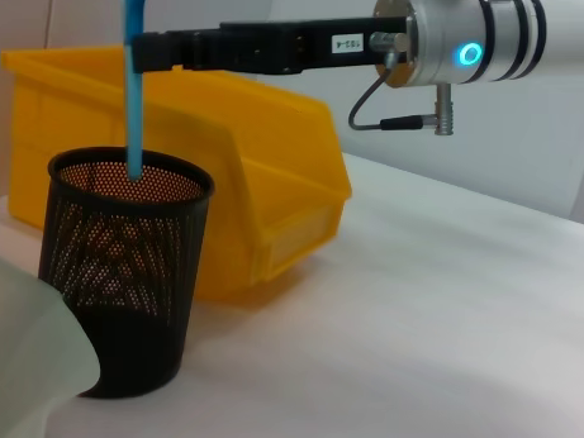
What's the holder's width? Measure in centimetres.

About 7.6 centimetres.

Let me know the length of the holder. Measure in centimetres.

About 11.4 centimetres.

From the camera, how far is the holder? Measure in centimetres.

About 36.8 centimetres.

